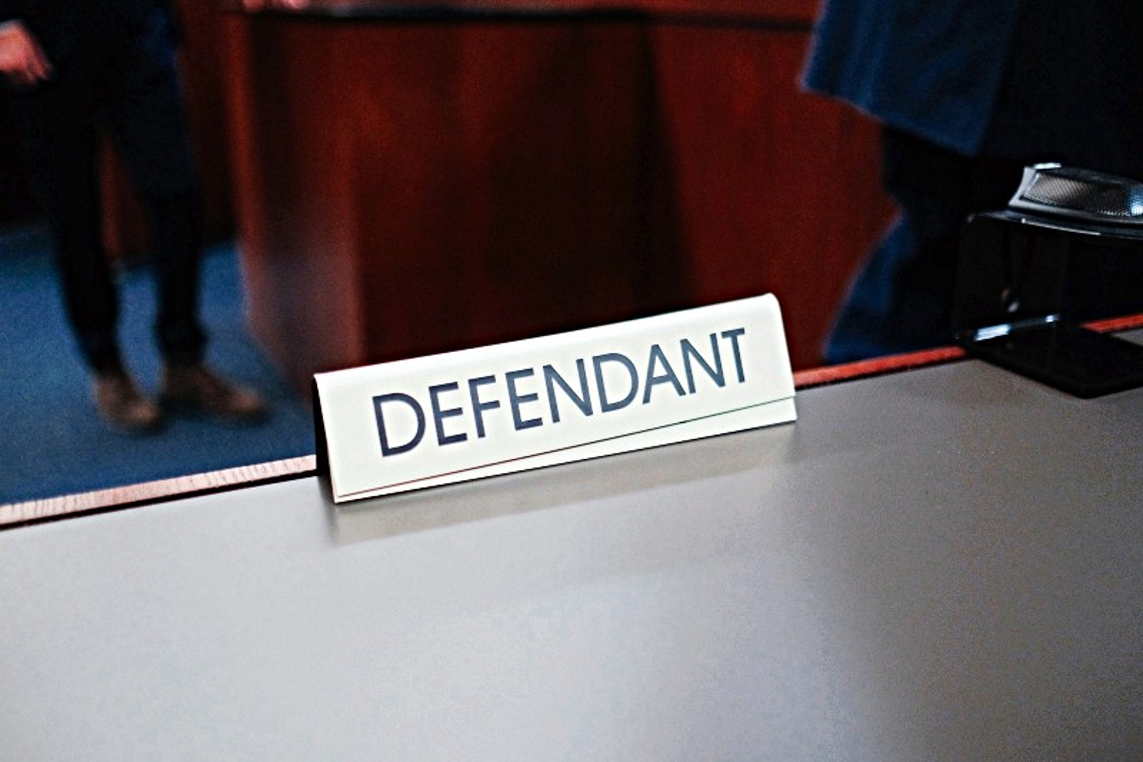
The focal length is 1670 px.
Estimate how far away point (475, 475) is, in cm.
83.6
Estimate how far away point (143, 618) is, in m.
0.764
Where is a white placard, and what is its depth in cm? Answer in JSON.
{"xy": [555, 398], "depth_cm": 84.2}
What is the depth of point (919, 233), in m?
1.221
